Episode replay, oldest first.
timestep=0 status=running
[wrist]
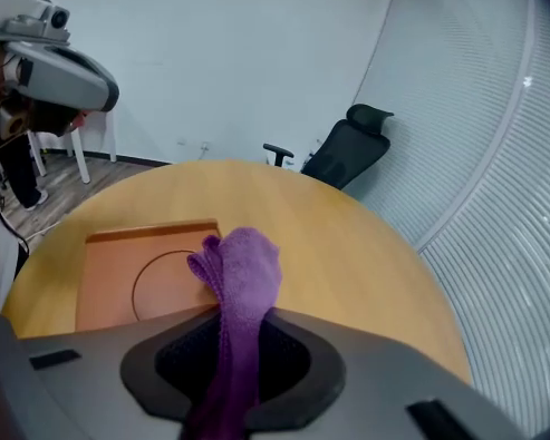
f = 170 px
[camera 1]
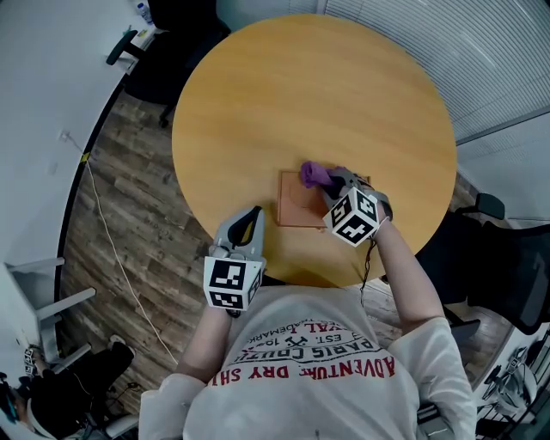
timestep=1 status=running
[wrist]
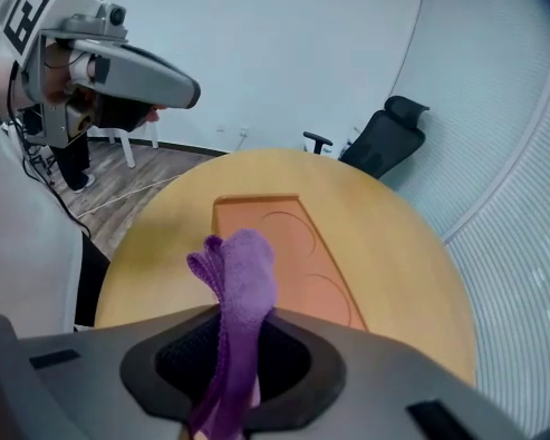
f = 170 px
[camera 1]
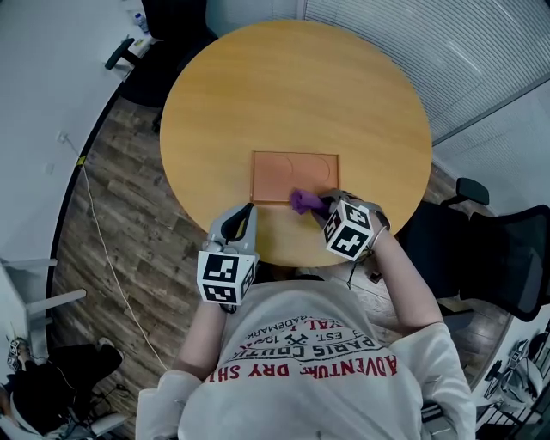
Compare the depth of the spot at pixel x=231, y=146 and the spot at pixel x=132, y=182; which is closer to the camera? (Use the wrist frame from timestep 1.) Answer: I'd say the spot at pixel x=132, y=182.
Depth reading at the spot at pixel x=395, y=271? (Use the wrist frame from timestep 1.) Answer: The depth is 36.3cm.
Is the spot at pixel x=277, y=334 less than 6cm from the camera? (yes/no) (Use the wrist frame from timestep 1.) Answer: no
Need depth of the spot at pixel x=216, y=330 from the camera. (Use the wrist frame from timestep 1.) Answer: Depth: 8.0cm.
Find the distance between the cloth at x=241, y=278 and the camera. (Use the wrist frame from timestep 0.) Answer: I'd estimate 8.3cm.
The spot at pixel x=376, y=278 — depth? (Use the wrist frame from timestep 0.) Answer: About 35.5cm.
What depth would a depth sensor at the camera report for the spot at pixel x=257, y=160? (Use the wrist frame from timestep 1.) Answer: Around 50.6cm.
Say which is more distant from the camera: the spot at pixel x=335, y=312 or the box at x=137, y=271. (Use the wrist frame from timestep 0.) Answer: The spot at pixel x=335, y=312 is further.
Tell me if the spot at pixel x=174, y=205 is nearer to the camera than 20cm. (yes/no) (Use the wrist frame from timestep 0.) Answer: no
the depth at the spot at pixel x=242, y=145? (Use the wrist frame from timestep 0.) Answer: 167.3cm.
